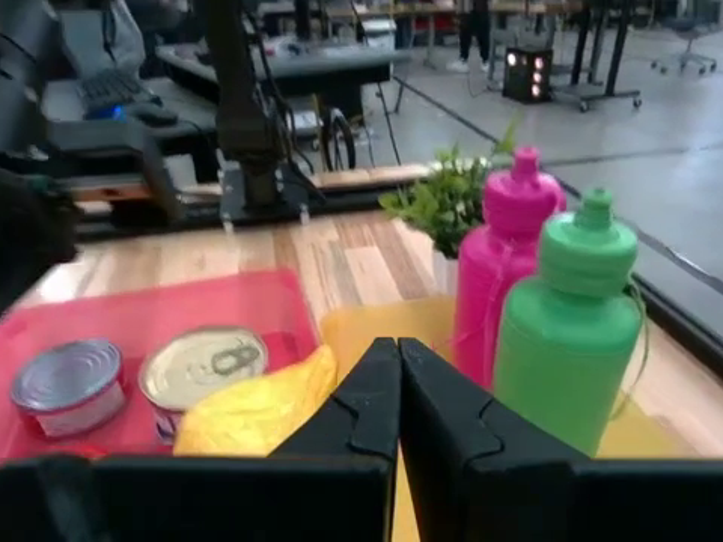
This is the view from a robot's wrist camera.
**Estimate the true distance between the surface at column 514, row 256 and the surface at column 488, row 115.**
approx. 4.354 m

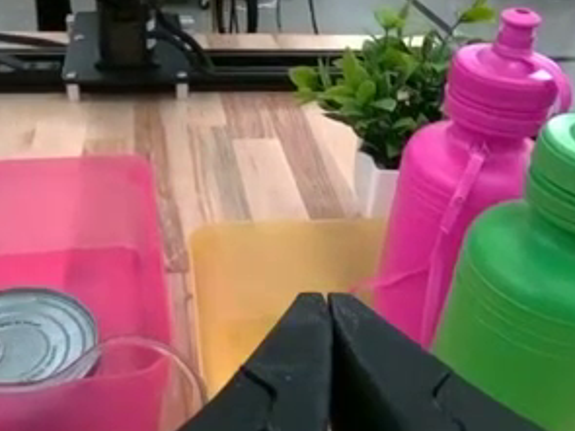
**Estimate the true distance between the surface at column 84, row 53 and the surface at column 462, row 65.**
approx. 0.478 m

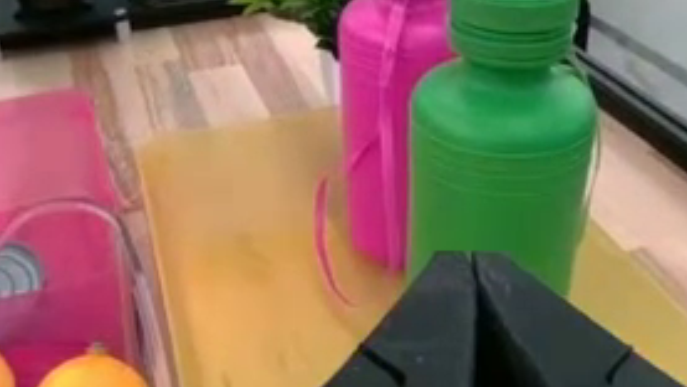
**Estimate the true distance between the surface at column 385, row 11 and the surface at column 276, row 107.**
approx. 0.236 m

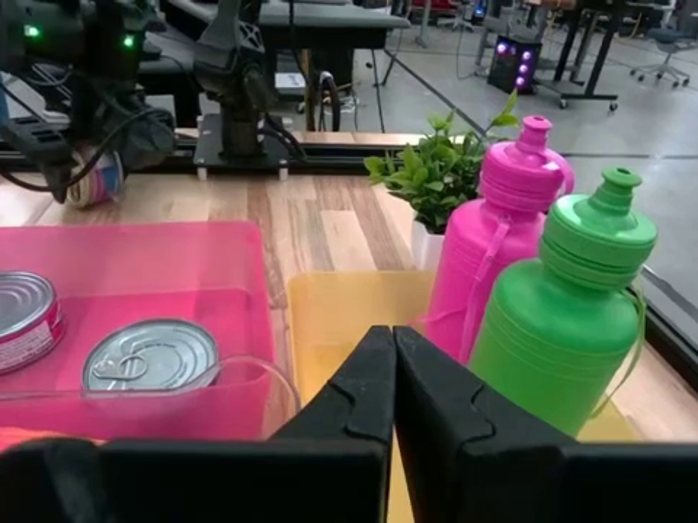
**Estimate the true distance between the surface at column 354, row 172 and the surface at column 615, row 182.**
approx. 0.493 m

